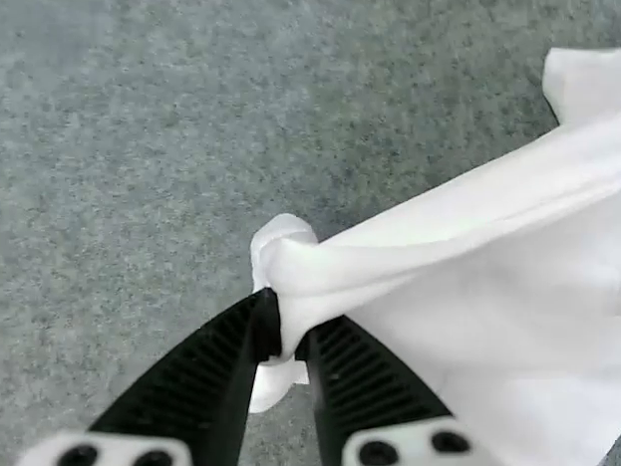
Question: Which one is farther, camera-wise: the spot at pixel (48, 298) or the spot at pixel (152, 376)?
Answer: The spot at pixel (48, 298)

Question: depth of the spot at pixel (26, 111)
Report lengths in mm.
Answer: 236mm

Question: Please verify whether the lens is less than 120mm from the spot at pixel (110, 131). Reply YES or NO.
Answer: NO

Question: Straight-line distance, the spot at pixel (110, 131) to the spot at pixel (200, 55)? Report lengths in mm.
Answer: 63mm

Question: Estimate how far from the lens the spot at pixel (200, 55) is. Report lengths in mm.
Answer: 241mm

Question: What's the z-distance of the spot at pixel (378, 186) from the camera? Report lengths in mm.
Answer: 244mm

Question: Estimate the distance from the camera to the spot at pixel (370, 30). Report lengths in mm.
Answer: 245mm

